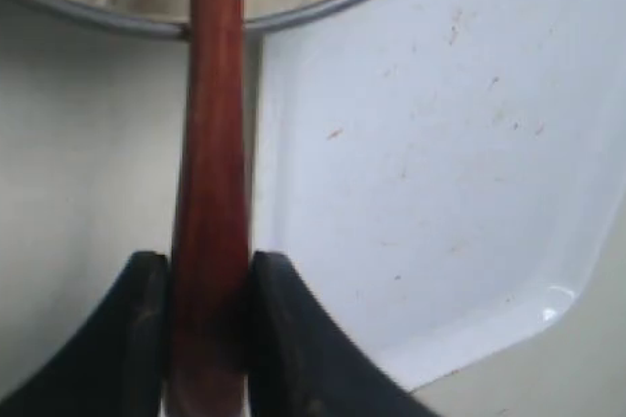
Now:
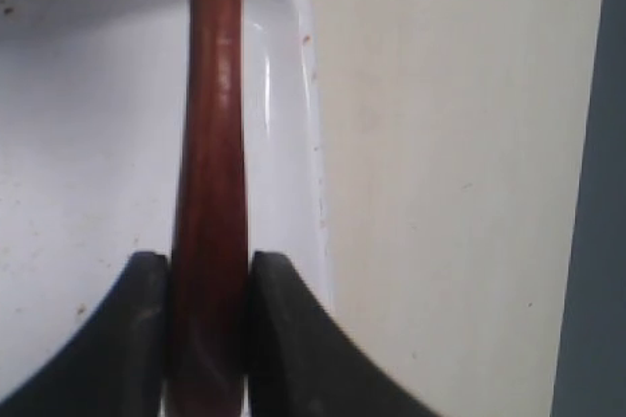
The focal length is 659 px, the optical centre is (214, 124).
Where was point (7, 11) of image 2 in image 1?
out of view
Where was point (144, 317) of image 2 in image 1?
on the gripper
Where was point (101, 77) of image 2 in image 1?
out of view
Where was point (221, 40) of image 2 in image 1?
moved
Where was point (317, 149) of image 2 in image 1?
out of view
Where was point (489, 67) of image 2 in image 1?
out of view
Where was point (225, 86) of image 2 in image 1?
moved
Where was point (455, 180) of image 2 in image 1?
out of view
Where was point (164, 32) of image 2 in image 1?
out of view
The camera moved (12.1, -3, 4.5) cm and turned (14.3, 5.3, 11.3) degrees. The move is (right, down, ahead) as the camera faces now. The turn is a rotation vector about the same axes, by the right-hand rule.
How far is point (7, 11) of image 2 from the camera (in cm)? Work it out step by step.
Same point in image 1: out of view, so can't triangulate
Estimated depth: about 16.8 cm
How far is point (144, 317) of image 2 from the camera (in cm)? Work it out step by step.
Same point in image 1: it moves with the camera, so can't triangulate
Estimated depth: about 9.1 cm
